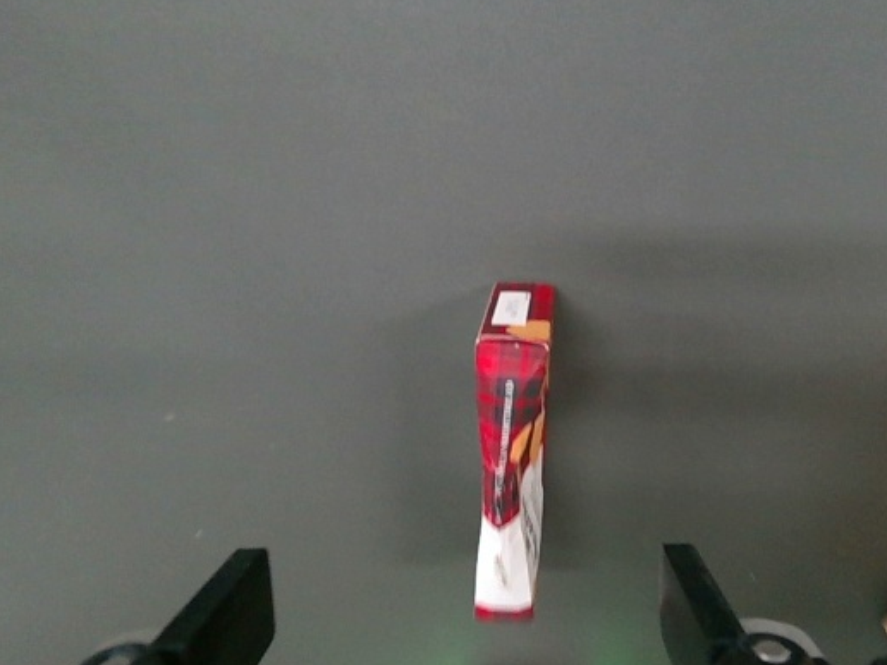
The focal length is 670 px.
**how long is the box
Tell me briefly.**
Measured along its longest side, the box is about 22.3 centimetres.

